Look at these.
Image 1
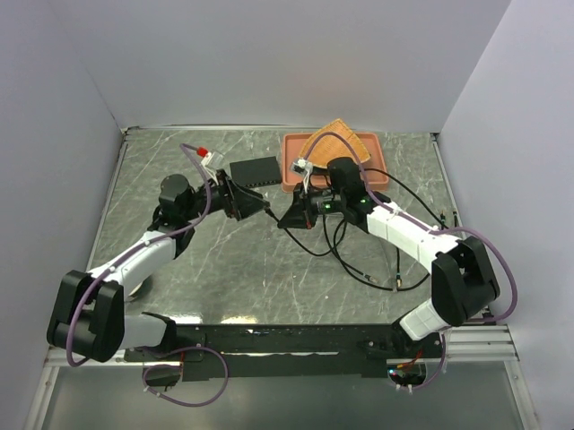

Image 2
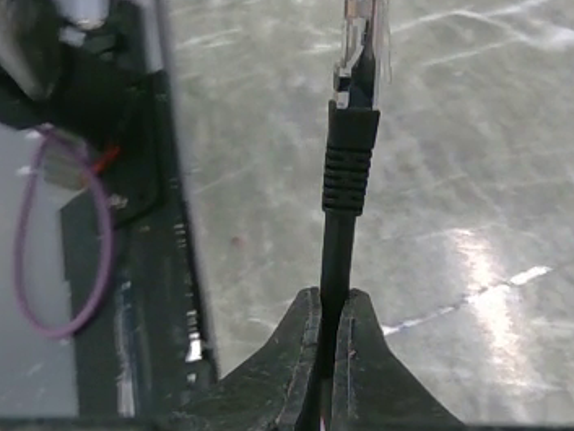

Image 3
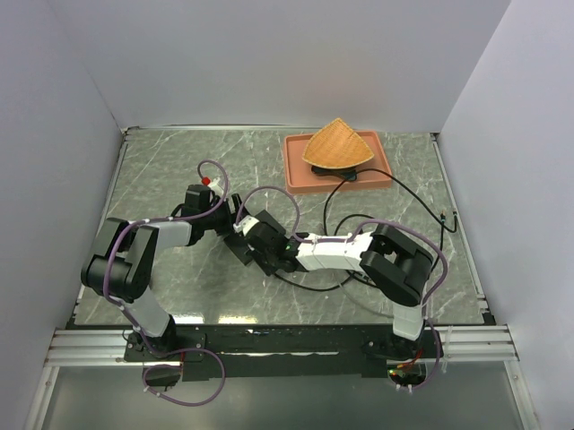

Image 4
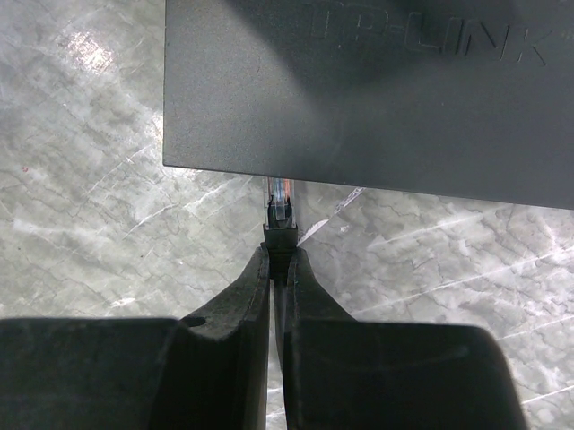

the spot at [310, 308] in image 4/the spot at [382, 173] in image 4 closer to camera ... The spot at [310, 308] in image 4.
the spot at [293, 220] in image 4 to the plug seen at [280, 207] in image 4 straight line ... 0.9 cm.
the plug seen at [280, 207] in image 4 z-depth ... 13.6 cm.
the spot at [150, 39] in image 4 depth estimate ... 12.9 cm.
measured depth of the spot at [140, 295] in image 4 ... 15.7 cm.
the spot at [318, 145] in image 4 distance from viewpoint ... 11.4 cm.
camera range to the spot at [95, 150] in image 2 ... 51.8 cm.
